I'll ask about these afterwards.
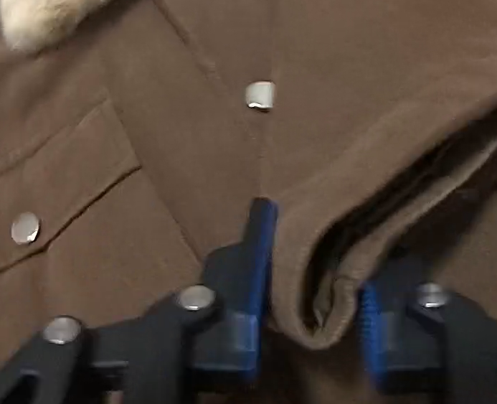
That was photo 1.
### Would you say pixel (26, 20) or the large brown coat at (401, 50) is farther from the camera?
Pixel (26, 20).

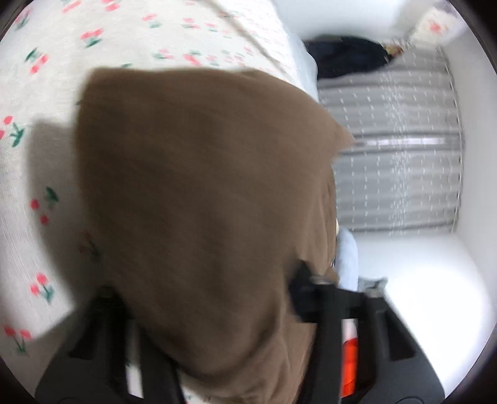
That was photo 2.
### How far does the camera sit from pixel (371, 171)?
1888 millimeters.

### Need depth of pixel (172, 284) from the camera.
70 millimeters.

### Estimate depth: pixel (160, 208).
72 millimeters.

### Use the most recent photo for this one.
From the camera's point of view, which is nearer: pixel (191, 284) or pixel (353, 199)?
Pixel (191, 284).

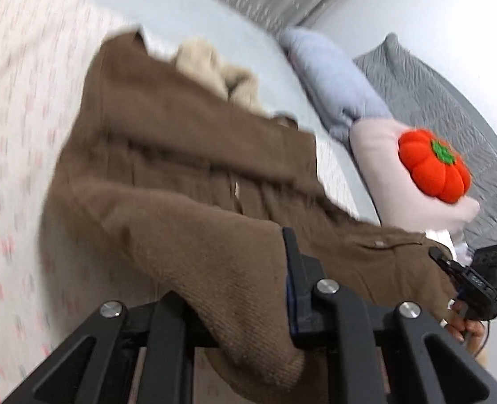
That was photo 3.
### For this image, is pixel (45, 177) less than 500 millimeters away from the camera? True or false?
True.

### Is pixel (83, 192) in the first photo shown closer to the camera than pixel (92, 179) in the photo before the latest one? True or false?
False.

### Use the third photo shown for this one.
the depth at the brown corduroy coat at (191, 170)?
373 millimeters.

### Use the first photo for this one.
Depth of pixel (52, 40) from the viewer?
209 millimeters.

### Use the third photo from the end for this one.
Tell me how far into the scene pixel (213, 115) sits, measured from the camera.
179 millimeters.

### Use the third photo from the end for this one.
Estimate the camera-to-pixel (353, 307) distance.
99 millimeters.

